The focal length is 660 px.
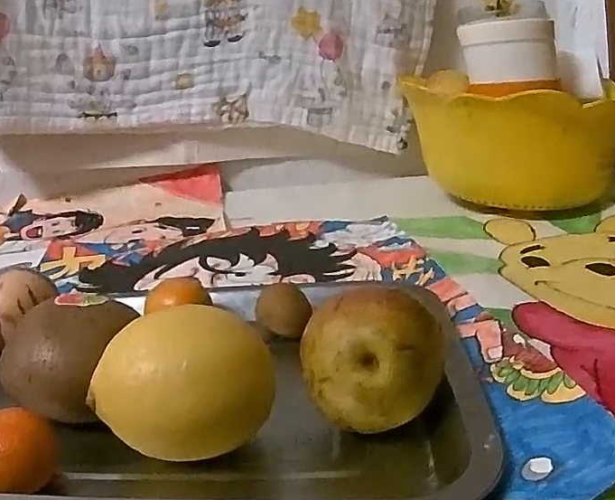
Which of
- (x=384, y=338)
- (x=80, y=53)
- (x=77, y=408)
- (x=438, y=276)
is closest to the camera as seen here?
(x=384, y=338)

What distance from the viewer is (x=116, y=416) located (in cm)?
21.3

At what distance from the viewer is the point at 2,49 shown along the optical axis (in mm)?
543

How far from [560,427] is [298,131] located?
481mm

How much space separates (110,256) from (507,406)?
0.34 meters

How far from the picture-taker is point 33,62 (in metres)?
0.56

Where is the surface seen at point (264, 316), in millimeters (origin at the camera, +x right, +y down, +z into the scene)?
(-21, 33, 330)

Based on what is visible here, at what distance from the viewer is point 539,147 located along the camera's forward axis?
0.48 meters

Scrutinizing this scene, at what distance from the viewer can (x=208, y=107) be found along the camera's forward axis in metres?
0.61

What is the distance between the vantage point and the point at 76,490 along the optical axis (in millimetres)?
214

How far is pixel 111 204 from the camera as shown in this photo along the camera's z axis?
629mm

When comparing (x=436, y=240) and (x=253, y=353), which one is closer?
(x=253, y=353)

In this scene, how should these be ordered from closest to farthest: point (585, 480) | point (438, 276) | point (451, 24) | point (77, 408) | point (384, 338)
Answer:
point (585, 480), point (384, 338), point (77, 408), point (438, 276), point (451, 24)

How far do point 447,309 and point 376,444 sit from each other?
0.10 m

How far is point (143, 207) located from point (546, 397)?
0.47m

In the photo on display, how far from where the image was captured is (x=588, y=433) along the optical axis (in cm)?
19.9

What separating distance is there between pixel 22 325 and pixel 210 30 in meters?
0.41

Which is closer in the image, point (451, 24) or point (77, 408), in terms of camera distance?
point (77, 408)

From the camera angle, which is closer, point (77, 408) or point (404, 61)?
point (77, 408)

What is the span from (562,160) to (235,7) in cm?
31.3

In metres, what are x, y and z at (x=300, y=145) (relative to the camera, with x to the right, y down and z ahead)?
(-0.005, -0.101, 0.654)

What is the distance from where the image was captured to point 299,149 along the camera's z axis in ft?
2.15

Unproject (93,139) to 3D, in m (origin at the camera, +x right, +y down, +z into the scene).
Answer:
(-0.198, -0.108, 0.615)
